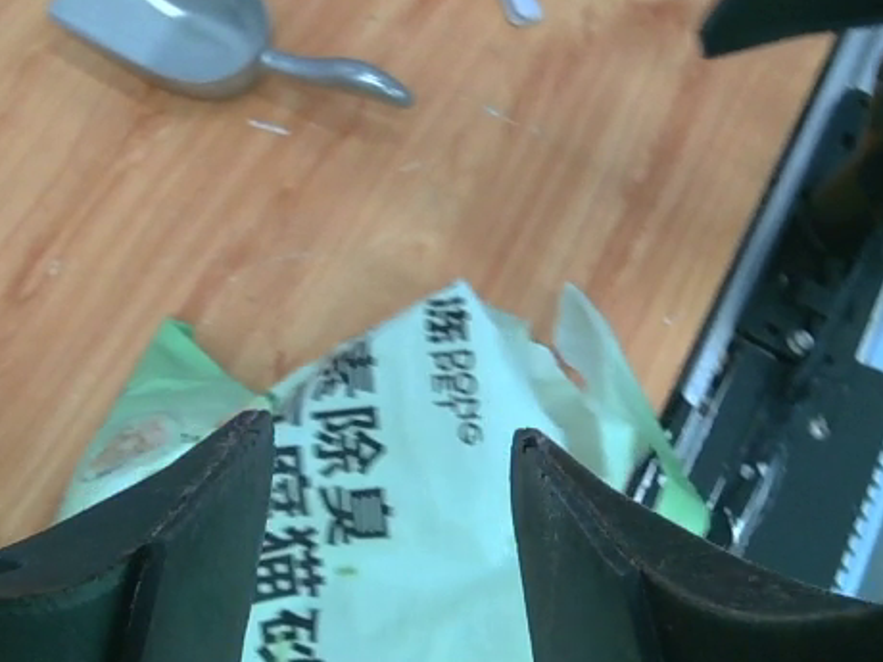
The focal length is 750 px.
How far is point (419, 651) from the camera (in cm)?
24.3
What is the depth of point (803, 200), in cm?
46.7
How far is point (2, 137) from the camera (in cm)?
46.5
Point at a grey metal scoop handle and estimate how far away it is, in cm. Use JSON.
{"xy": [348, 75], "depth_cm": 43.5}
